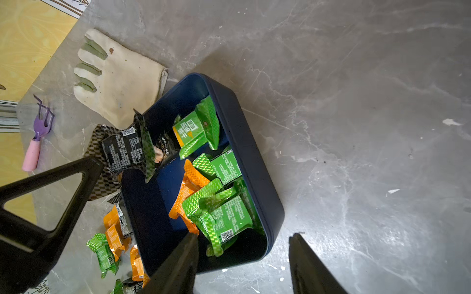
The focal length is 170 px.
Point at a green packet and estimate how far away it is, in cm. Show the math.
Position in the image: (97, 243)
Opposite edges: (94, 235), (110, 270)
Apparent size = √((110 − 94)² + (270 − 235)²) = 38 px
Actual size ≈ 7.4 cm
Depth = focal length × actual size ÷ apparent size = 170 × 7.4 ÷ 38 = 33.1 cm
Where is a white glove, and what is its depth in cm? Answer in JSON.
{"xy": [130, 83], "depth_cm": 30.0}
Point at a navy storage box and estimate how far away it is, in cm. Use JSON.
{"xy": [149, 199], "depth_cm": 26.3}
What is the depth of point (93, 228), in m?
0.382
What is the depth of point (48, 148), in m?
0.464
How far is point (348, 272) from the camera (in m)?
0.173
